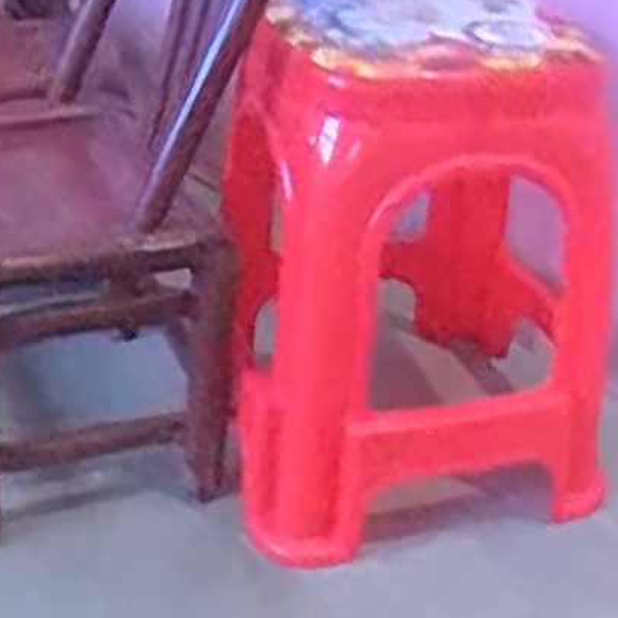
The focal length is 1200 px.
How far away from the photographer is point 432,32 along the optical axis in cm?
111.6

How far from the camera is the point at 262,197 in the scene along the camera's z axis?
3.541ft

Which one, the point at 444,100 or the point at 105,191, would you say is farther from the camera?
the point at 105,191

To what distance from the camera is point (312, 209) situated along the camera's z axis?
1035 millimetres

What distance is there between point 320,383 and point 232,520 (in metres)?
0.180

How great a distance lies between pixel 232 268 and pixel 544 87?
0.324 metres

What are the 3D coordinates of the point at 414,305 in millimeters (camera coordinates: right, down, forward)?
(127, -4, 1455)

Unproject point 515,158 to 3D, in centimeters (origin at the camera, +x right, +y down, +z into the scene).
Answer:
(18.6, -13.5, 109.5)

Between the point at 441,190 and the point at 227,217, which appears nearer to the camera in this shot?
the point at 227,217

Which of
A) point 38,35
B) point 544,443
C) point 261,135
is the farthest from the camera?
point 38,35

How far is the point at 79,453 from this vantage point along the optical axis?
1.269 meters

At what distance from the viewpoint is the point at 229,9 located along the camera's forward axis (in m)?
1.041

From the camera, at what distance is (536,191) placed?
3.616ft

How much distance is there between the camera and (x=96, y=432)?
4.156ft

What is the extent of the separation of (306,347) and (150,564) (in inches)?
11.02

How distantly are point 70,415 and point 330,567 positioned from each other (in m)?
0.328

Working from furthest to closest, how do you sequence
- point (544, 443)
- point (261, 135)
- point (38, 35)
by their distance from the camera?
point (38, 35)
point (544, 443)
point (261, 135)

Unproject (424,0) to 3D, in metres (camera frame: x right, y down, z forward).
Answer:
(0.108, -0.283, 1.144)

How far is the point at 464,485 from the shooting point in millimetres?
1249

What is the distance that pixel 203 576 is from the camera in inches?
46.39

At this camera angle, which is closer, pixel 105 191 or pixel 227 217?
pixel 227 217

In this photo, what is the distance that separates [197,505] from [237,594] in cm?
10.4

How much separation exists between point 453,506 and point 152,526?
0.317m
